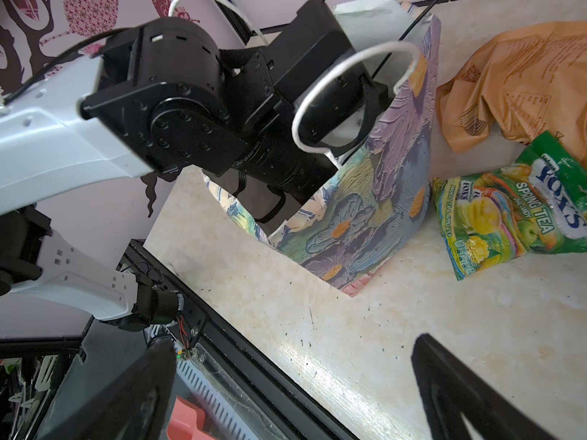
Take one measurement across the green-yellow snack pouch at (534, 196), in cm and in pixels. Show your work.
Real size ~ 12.3 cm
Edges: (525, 149), (546, 253)
Size in the image = sqrt((546 - 525)**2 + (253 - 149)**2) = 106 px
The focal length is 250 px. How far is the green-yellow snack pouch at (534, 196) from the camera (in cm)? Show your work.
Depth = focal length * real size / size in the image = 250 * 12.3 / 106 = 29.0 cm
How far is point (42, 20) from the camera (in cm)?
50.4
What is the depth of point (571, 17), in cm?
36.3
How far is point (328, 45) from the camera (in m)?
0.143
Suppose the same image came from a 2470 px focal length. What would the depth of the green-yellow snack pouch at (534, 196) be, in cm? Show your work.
Depth = focal length * real size / size in the image = 2470 * 12.3 / 106 = 286.6 cm
